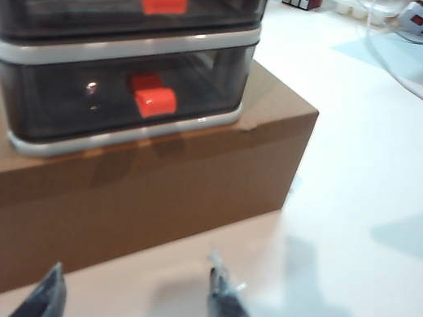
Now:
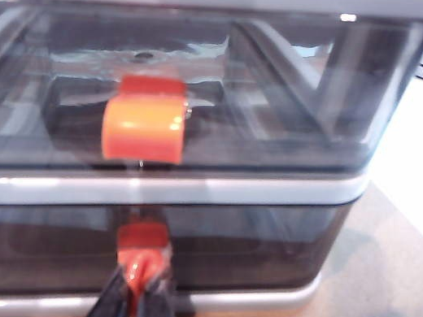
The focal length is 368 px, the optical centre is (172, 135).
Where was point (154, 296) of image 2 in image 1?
on the gripper
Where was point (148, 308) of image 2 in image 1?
on the gripper
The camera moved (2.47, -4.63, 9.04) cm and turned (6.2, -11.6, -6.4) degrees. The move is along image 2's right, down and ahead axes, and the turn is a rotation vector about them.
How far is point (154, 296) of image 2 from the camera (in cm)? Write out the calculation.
In image 1: it moves with the camera, so can't triangulate
Depth ≈ 8.4 cm
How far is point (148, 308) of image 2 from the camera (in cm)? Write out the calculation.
In image 1: it moves with the camera, so can't triangulate
Depth ≈ 8.0 cm
